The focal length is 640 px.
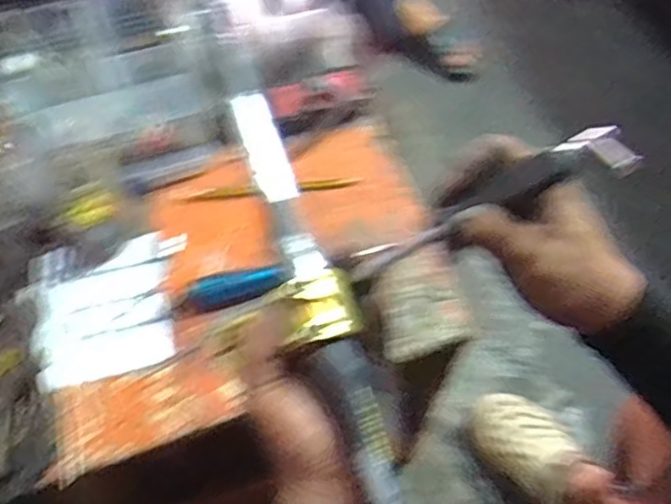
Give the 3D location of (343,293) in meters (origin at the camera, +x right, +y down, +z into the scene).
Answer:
(0.005, 0.027, 0.420)

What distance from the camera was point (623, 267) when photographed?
414 mm

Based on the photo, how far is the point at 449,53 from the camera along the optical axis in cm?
138.9

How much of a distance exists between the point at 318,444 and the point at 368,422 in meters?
0.03

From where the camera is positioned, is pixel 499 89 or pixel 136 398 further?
pixel 499 89

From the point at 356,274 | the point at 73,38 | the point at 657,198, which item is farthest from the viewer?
the point at 657,198

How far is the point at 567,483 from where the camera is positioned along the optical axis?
887 mm

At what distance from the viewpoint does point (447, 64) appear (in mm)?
1399

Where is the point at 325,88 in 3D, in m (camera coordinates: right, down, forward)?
(-0.011, -0.179, 0.707)

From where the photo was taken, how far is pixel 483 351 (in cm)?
110.5

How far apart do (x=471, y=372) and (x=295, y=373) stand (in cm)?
72.6

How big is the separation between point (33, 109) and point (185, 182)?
6.48 inches

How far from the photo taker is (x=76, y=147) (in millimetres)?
626

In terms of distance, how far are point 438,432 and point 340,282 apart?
0.68m

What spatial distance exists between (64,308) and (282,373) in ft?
0.96

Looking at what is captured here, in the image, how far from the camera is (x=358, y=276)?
1.430 ft

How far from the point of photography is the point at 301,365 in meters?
0.41

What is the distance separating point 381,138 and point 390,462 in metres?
0.42

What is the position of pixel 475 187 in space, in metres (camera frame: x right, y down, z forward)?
(0.090, -0.041, 0.412)

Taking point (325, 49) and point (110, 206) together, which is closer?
point (110, 206)

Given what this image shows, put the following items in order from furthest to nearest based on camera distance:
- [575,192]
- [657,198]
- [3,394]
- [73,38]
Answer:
[657,198], [73,38], [3,394], [575,192]

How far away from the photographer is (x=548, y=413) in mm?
1005

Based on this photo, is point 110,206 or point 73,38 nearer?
point 110,206
